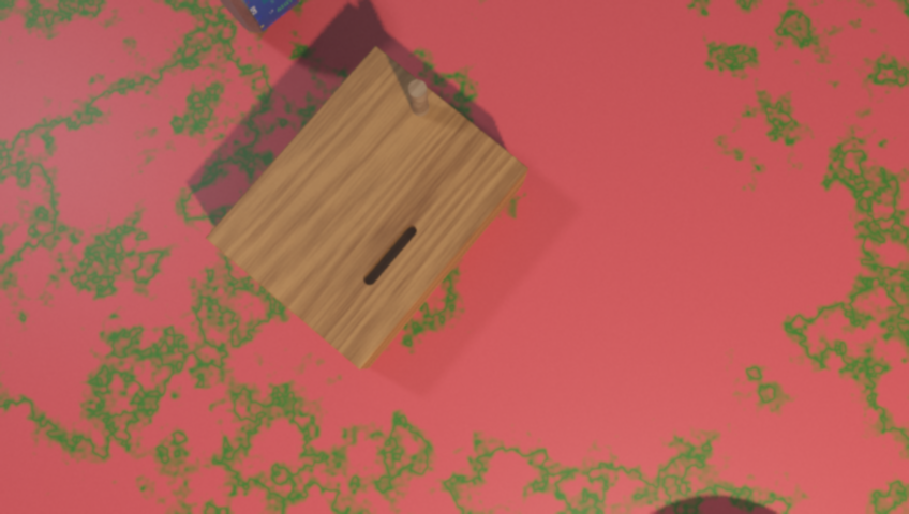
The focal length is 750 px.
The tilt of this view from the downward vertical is 8 degrees.
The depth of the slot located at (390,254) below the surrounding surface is 1.3 centimetres.
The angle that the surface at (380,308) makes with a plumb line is 90 degrees.
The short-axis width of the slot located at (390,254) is 0.6 centimetres.
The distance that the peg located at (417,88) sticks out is 2.7 centimetres.
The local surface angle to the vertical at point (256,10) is 10 degrees.
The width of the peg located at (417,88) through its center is 0.9 centimetres.
